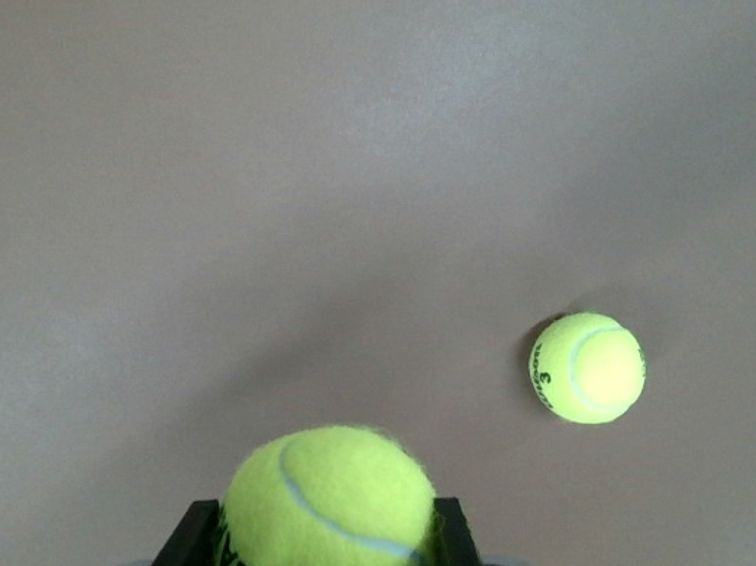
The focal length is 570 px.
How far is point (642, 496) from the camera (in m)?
0.41
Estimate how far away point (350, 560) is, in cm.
13.2
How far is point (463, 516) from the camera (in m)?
0.14
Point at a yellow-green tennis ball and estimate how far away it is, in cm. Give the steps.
Location: (331, 543)
Opposite edges: (217, 545), (432, 545)
Span in the image = 432 - 217 = 215 px
Physical span ≈ 5.4 cm
Distance from the camera = focal length · physical span / span in the image = 570 · 5.4 / 215 = 14.3 cm
